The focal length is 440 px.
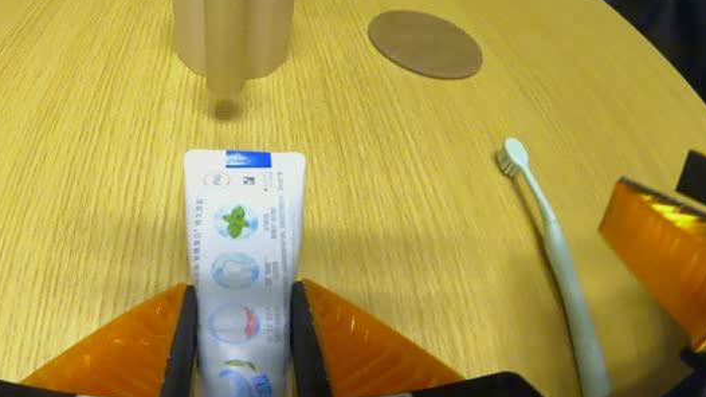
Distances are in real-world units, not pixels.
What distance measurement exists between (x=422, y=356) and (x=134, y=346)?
0.255 ft

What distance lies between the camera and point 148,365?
95 millimetres

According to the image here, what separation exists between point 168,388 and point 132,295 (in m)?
0.087

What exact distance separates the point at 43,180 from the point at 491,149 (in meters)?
0.257

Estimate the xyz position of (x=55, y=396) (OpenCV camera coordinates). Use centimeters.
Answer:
(-5.5, 5.1, 6.4)

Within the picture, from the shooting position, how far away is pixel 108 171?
189 mm

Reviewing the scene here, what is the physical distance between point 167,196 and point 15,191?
0.272 feet

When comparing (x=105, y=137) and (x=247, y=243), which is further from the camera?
(x=105, y=137)

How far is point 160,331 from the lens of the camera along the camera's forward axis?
0.372 feet

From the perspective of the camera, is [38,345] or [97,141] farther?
[97,141]

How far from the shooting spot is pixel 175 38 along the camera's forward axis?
0.760ft

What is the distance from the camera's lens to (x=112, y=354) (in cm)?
9.6

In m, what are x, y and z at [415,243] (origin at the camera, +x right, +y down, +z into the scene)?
(0.031, 0.025, 0.208)

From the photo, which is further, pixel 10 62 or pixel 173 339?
pixel 10 62

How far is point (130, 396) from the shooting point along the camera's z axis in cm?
8.0

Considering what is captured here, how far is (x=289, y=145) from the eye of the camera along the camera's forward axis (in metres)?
0.224

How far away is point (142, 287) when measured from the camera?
0.163 metres

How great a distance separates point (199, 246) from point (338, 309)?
5.1 centimetres

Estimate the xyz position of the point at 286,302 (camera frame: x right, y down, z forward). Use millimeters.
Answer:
(-21, 40, 140)

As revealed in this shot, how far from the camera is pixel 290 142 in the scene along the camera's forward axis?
0.741 ft

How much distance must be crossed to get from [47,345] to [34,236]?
0.202 feet
